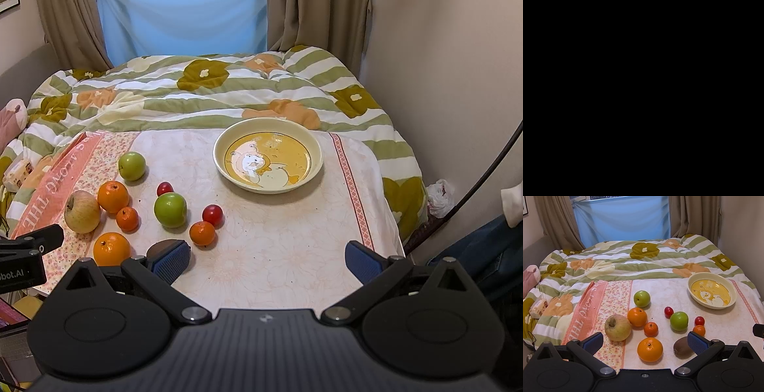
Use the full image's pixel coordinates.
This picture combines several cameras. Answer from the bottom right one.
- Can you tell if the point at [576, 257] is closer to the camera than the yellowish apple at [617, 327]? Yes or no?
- No.
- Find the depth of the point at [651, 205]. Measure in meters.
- About 1.305 m.
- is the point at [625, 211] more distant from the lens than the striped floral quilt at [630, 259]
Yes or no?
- Yes.
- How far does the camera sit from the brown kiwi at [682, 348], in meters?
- About 0.279 m.
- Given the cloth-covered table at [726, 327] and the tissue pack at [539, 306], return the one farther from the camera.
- The tissue pack.
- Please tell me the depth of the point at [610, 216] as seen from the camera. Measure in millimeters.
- About 1360 mm.
